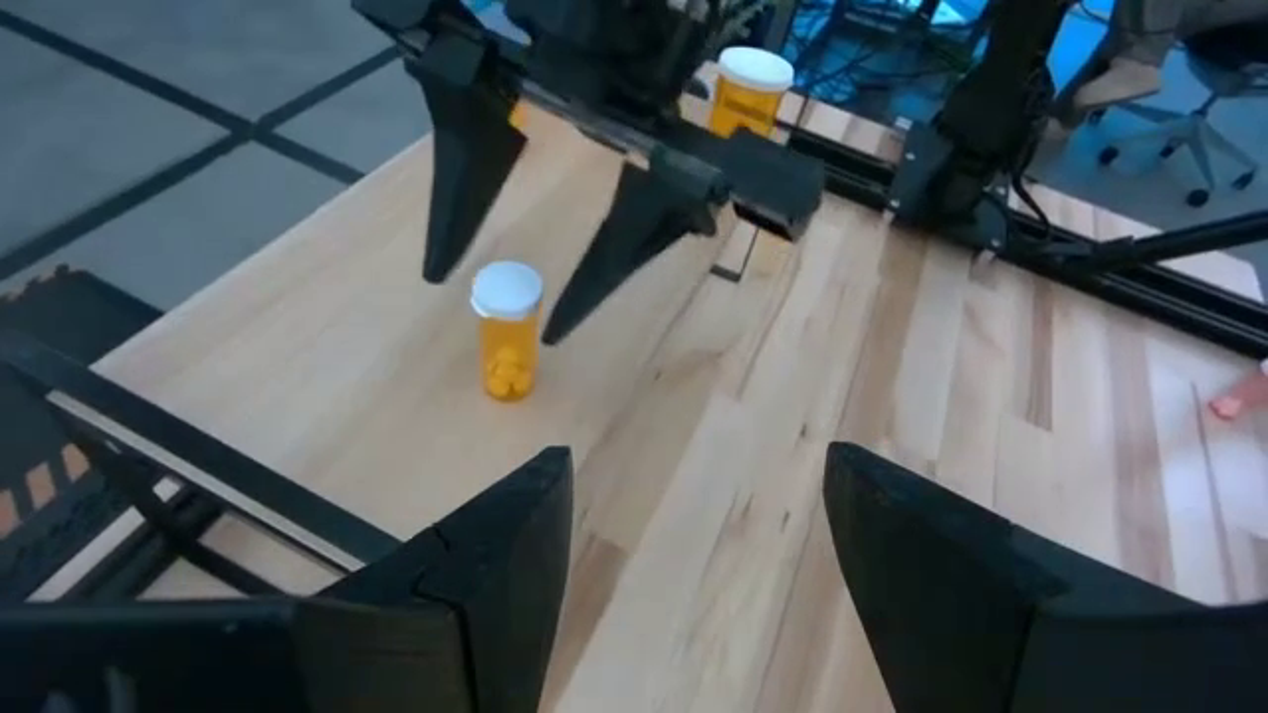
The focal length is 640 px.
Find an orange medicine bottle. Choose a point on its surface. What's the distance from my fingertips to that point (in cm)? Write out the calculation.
Where the fingertips would meet: at (700, 475), depth ~ 11.0 cm
Orange medicine bottle: at (508, 280), depth ~ 24.2 cm
Forward = object depth - fingertip depth = 24.2 - 11.0 = 13.2 cm
Right of the fingertips ~ -6.0 cm
Down from the fingertips ~ -5.0 cm
Straight-line distance = sqrt(forward**2 + right**2 + down**2) = sqrt(13.2**2 + (-6.0)**2 + (-5.0)**2) = 15.3 cm
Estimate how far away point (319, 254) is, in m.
0.320
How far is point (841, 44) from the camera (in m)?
2.762
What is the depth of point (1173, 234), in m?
0.601
